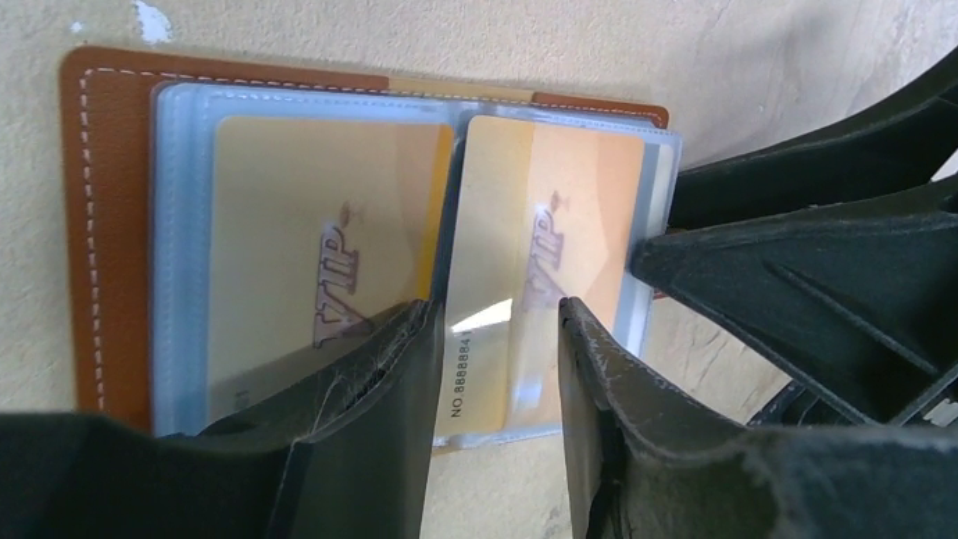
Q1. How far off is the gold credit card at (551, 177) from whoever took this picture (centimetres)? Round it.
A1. 16cm

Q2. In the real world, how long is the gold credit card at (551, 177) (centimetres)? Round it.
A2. 9cm

